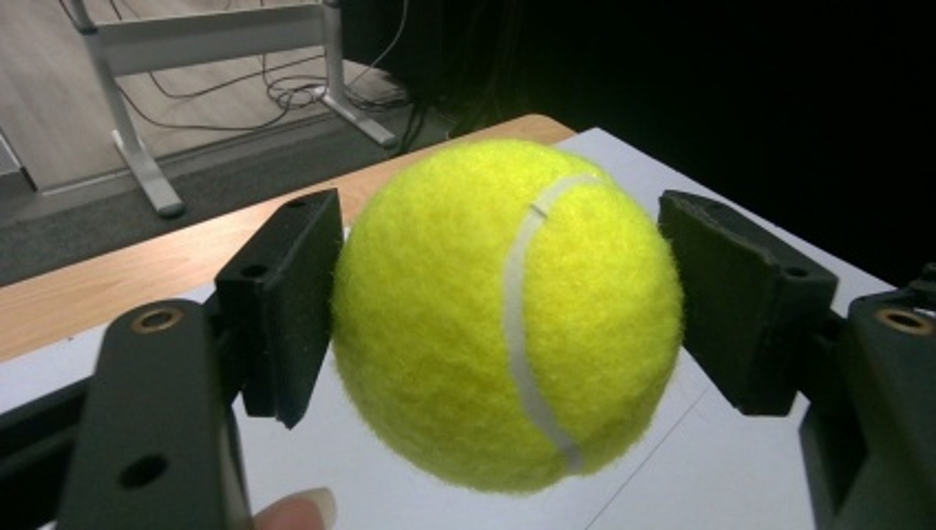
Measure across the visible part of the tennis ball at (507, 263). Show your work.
Real size ≈ 5.5 cm
Edge pixels: (507, 140), (507, 491)
Size in pixels = 491 − 140 = 351 px
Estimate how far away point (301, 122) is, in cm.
197.2
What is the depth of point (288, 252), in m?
0.079
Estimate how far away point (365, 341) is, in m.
0.072
